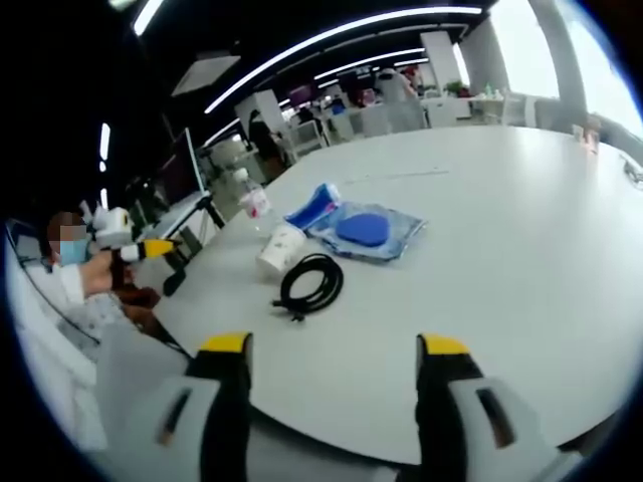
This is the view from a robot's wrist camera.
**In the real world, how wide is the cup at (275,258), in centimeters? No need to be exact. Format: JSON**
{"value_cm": 5}

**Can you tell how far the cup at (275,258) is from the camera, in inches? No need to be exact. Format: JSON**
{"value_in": 13}

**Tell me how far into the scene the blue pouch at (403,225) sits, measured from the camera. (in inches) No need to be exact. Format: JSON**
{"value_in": 13}

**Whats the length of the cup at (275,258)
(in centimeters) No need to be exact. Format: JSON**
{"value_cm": 10}

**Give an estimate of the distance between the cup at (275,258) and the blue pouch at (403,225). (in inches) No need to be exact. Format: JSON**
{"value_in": 9}

